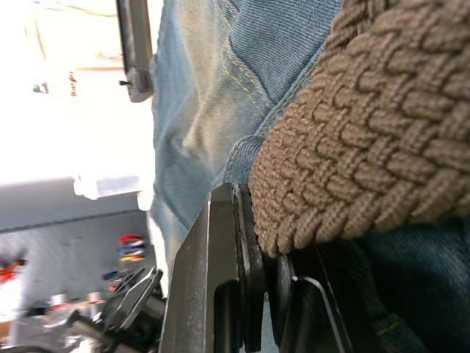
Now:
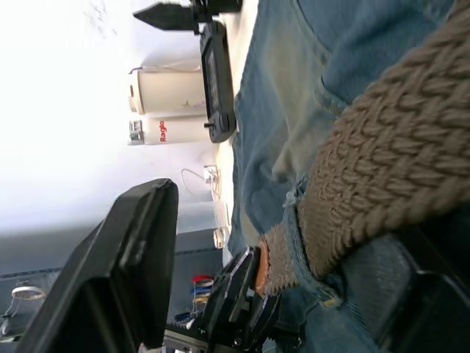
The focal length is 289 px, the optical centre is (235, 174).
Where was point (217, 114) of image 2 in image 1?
[133, 71]
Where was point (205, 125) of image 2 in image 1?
[120, 82]
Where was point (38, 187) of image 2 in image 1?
out of view
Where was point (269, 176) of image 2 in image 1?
[181, 151]
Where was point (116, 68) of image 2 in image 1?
out of view
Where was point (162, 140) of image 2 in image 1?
[73, 94]
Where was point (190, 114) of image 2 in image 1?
[106, 66]
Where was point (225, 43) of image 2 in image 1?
out of view
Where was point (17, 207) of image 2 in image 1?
out of view
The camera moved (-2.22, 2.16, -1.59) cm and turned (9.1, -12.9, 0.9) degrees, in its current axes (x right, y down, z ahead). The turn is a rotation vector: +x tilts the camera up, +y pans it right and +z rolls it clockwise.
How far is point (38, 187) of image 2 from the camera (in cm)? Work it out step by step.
Same point in image 1: out of view, so can't triangulate
Depth ≈ 82.4 cm
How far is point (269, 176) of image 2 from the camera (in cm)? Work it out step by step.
Same point in image 1: (181, 151)
Lens distortion: small
Corrected for the turn = (181, 151) rotated by (-9.1, 12.9, -0.9) degrees = (247, 198)
Shift in x = 247 − 269 = -22 px
Pixels from centre = 247 − 235 = 12 px
Depth = (focal length × move right − pixels from centre × move ahead) / shift = (289 × (-2.22) − 12 × (-1.59)) / (-22) = (-641.58 − (-19.08)) / (-22) = -622.5 / (-22) = 28.3 cm
